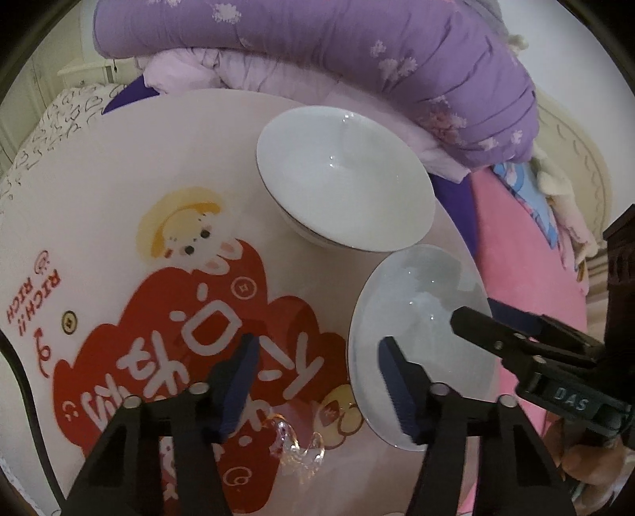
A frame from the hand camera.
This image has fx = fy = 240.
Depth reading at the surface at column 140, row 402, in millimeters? Approx. 67mm
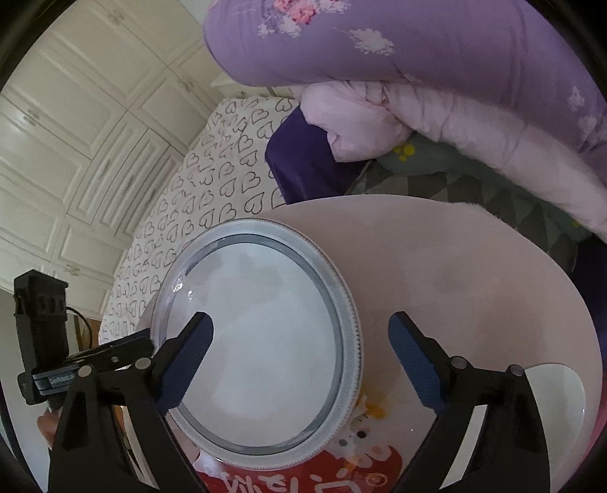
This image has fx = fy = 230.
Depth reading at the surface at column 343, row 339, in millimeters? Approx. 121mm
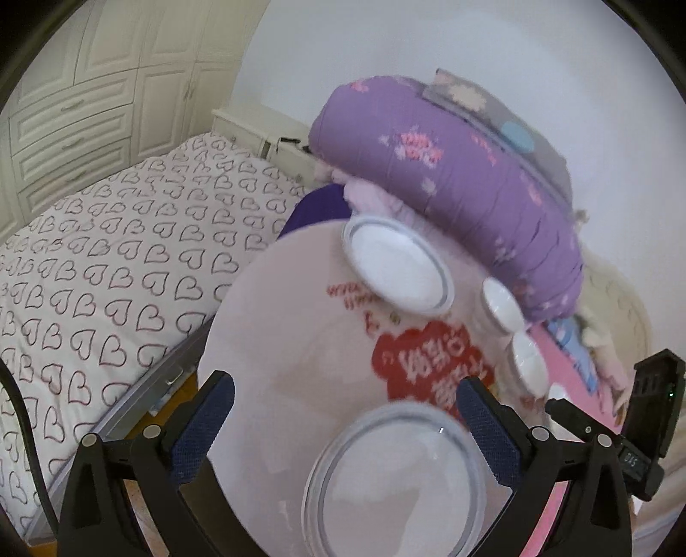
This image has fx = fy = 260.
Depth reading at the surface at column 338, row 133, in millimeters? Approx. 634mm
